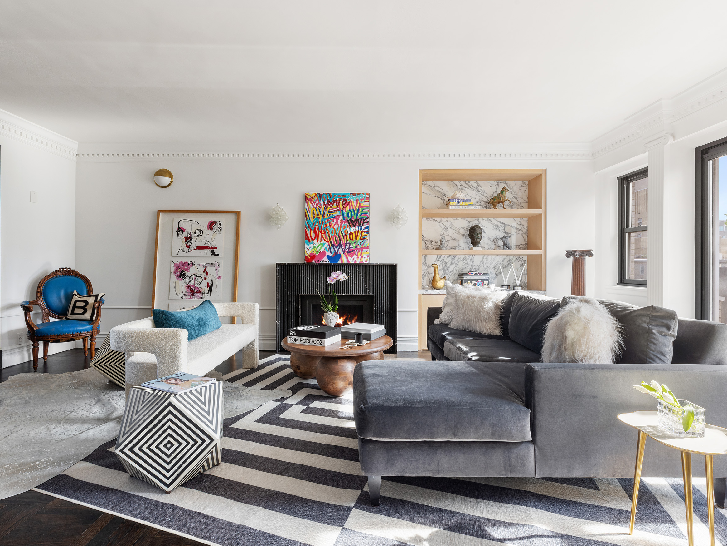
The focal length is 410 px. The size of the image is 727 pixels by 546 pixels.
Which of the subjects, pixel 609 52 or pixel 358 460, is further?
pixel 609 52

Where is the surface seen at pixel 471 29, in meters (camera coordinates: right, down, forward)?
(0.65, -1.46, 2.47)

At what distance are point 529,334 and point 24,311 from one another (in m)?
4.56

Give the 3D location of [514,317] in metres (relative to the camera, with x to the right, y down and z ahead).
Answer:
(1.16, 0.34, 3.18)

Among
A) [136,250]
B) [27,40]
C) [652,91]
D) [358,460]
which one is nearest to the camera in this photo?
[358,460]

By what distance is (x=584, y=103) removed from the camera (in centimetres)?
366

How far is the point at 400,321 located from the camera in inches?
193

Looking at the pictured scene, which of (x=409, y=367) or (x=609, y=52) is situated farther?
(x=609, y=52)

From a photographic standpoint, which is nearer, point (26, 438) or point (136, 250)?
point (26, 438)

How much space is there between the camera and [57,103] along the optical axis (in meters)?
3.58

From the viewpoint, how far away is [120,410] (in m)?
2.68

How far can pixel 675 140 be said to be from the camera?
3.68 meters

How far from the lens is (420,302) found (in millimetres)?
4887

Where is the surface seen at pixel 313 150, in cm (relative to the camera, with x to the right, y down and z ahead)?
(-60, -146, 484)

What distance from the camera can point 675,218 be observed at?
3701 millimetres

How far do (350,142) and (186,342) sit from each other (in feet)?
10.4

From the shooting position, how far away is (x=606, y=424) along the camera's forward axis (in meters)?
1.66

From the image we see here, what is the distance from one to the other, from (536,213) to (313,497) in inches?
169

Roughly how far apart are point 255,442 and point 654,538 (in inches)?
70.9

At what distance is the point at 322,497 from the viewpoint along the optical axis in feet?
5.60

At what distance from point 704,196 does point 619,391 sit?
293 cm

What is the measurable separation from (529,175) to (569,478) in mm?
3881

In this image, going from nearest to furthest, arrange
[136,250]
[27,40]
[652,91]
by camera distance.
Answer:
[27,40], [652,91], [136,250]
